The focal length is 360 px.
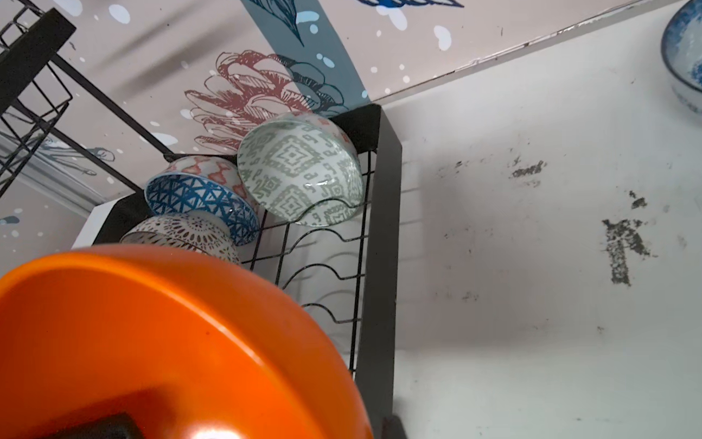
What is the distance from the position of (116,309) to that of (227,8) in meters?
0.428

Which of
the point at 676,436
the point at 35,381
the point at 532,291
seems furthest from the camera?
the point at 532,291

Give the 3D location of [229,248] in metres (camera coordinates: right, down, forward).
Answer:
(-0.114, 0.026, 0.352)

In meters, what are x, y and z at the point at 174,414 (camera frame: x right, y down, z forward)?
(-0.060, 0.062, 0.127)

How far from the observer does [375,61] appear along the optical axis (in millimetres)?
460

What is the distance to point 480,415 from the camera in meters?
0.232

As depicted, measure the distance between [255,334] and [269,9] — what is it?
1.480 feet

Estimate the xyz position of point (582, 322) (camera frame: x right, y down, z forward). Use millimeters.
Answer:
(151, 62, 229)

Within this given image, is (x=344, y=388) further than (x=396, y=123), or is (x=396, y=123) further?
(x=396, y=123)

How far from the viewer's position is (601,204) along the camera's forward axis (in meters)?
0.260

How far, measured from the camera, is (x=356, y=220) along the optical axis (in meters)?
0.344

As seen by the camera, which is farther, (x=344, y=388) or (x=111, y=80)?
(x=111, y=80)

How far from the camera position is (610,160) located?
273 mm

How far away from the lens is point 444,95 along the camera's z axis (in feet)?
1.326

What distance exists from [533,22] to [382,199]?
0.901ft

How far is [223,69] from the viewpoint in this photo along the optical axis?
0.508 m

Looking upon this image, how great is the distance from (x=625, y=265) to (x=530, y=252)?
0.193 feet

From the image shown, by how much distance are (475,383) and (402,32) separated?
0.360 metres

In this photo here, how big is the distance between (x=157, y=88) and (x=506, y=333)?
55.2 centimetres

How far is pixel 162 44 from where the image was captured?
1.610ft

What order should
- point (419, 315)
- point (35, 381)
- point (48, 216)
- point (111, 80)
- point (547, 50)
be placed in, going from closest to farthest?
point (35, 381) → point (419, 315) → point (547, 50) → point (111, 80) → point (48, 216)

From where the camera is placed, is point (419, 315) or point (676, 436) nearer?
point (676, 436)

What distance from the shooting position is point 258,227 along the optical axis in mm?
399
